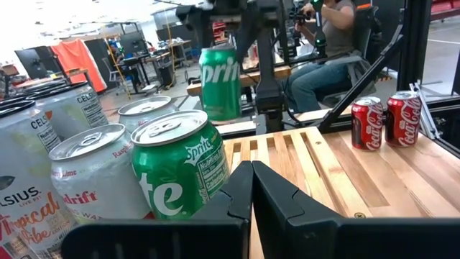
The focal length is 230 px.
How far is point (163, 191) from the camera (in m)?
0.148
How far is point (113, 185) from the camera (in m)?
0.162
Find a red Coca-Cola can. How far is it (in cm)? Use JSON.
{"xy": [368, 107], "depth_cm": 52.9}
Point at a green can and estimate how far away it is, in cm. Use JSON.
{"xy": [180, 160], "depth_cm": 14.3}
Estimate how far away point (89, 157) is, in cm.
15.8
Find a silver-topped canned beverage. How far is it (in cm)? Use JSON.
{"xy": [144, 110], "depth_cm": 22.3}
